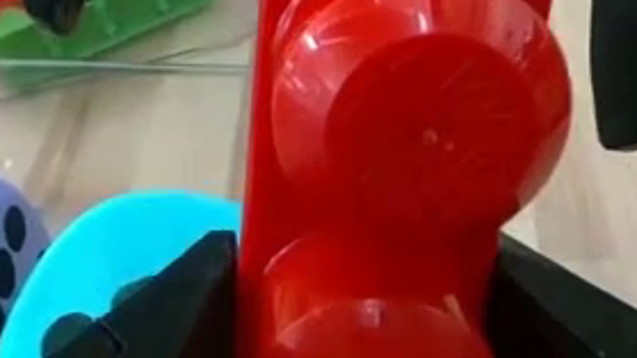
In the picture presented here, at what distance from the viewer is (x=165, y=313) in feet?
0.25

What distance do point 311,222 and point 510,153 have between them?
0.02m

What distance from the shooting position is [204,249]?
3.83 inches

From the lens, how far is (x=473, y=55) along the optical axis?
67mm

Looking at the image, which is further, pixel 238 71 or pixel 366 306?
pixel 238 71

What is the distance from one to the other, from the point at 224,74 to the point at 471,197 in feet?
1.05

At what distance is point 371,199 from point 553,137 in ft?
0.06

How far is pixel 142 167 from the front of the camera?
348mm

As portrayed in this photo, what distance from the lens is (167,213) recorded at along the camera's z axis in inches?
8.76

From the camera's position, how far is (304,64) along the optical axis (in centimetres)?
6.9

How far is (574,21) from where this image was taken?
371mm

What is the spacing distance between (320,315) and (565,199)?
0.825 ft

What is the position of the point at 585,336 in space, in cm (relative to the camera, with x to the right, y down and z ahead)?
(2.5, 1.5, 7.3)

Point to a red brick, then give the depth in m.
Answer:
(396,176), 0.071 m

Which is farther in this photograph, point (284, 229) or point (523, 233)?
point (523, 233)

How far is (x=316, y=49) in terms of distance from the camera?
6.9 centimetres

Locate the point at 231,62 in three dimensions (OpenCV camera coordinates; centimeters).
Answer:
(-4.6, -6.2, 38.5)
